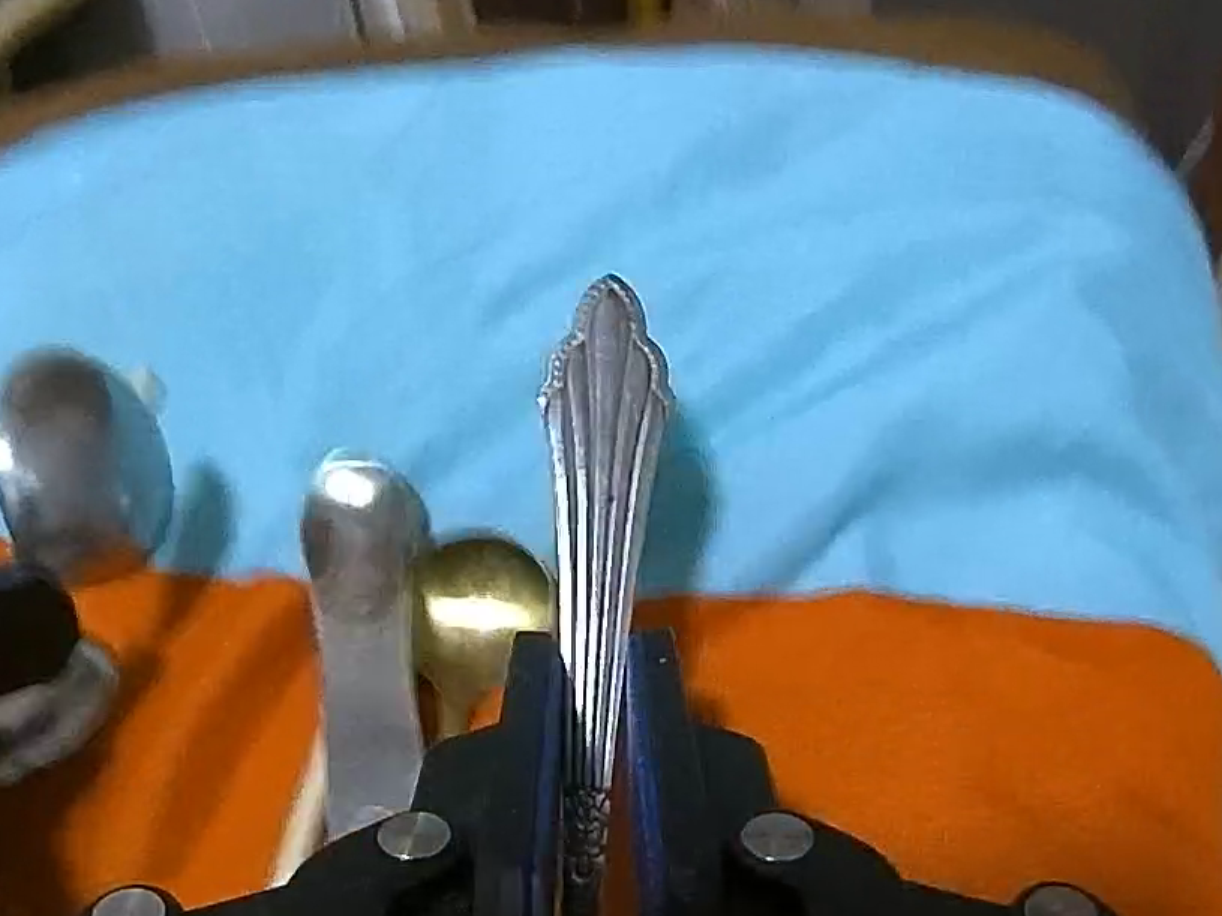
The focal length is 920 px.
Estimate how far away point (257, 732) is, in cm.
14.5
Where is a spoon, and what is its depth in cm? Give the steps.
Position in the image: (483, 589)
Opposite edges: (481, 532), (485, 697)
Span in pixels = √((485 − 481)² + (697 − 532)²) = 165 px
Actual span ≈ 2.9 cm
Distance = focal length × actual span ÷ span in pixels = 920 × 2.9 ÷ 165 = 16.2 cm
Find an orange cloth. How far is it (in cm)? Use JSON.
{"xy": [1000, 751], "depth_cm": 12.7}
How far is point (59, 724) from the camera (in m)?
0.143
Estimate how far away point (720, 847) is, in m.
0.081
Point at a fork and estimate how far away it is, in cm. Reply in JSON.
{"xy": [608, 380], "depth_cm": 13.4}
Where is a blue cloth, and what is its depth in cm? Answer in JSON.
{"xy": [933, 305], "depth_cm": 17.6}
